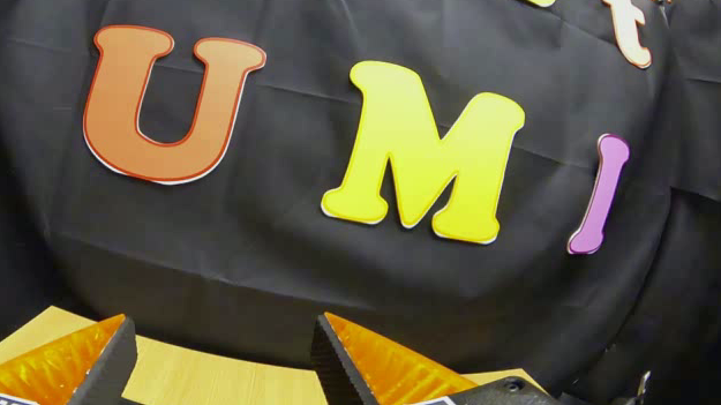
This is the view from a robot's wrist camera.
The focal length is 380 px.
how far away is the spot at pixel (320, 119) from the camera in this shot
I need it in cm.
About 56.9 cm.

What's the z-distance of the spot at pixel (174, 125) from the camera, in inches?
About 20.5 in.

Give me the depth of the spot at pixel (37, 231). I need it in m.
About 0.479 m.

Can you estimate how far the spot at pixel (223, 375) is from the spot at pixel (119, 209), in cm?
About 37.6 cm.

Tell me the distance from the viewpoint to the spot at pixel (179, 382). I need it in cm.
About 47.7 cm.

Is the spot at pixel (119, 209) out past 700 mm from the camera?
Nope.

